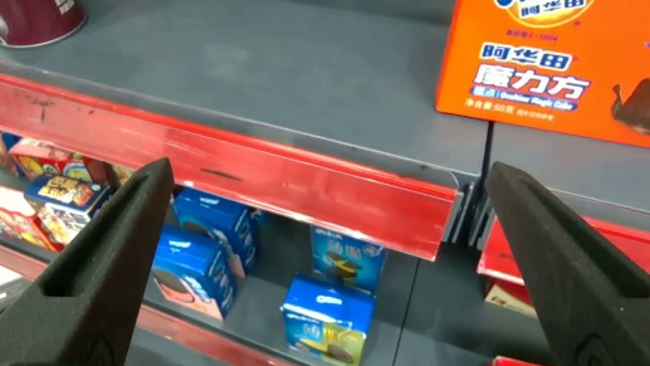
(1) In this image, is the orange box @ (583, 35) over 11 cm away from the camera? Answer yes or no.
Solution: Yes
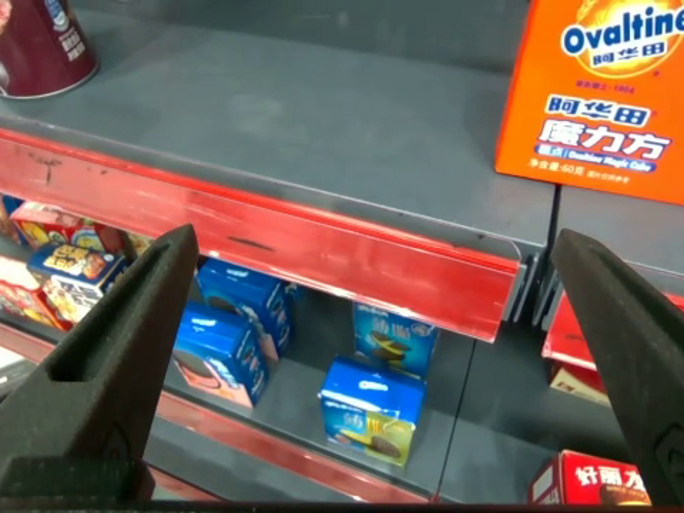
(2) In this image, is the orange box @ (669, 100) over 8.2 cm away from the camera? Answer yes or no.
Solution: Yes
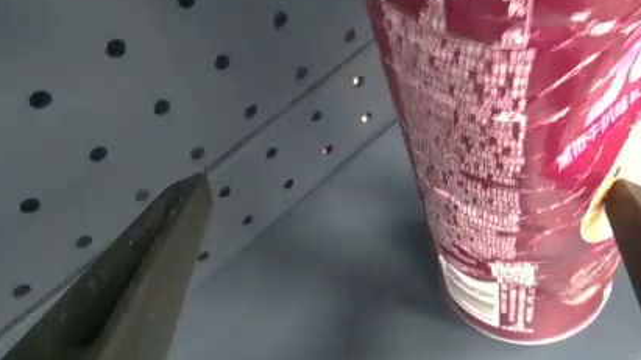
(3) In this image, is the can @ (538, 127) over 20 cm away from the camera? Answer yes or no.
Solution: No
